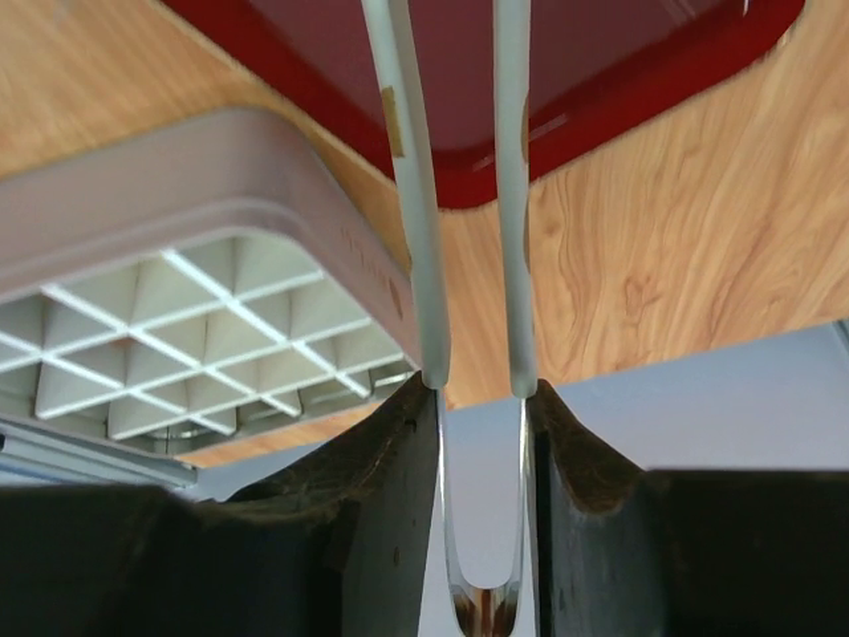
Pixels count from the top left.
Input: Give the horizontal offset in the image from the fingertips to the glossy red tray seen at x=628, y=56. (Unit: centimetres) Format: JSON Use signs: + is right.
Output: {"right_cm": 5.4}
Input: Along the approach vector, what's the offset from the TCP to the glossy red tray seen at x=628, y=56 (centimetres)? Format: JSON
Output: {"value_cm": 13.9}
